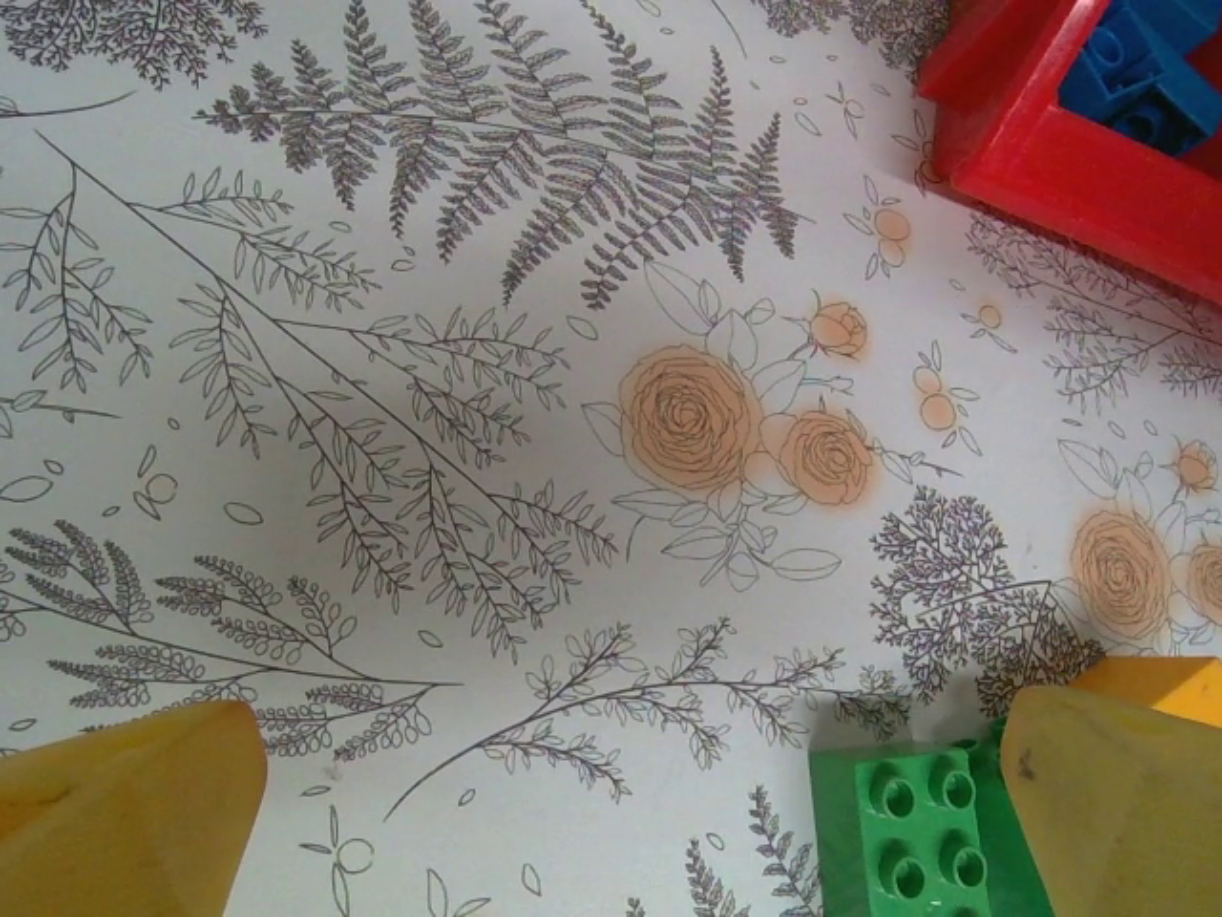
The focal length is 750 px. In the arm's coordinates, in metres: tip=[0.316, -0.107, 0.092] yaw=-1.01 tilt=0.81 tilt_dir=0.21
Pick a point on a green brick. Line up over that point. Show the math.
Green brick: pixel (902, 854)
Where the gripper would land: (513, 713)
Gap right in the image ≈ 0.082 m
Gap up in the image ≈ -0.030 m
Image right, in the arm's axes = (cos(yaw), sin(yaw)) = (cos(-1.01), sin(-1.01)) = (0.532, -0.847)
Image up, in the arm's axes = (-sin(yaw), cos(yaw)) = (0.847, 0.532)
Move = gap right × image right + gap up × image up = 0.082 × (0.532, -0.847) + (-0.030) × (0.847, 0.532) = (0.018, -0.085) m
New position = tip + move = (0.316, -0.107) + (0.018, -0.085) = (0.334, -0.192) m
Distance to move = √(0.018² + (-0.085)²) = 0.087 m
Lined up before the move (within 0.02 m)? 0.087 ≥ 0.02, so no
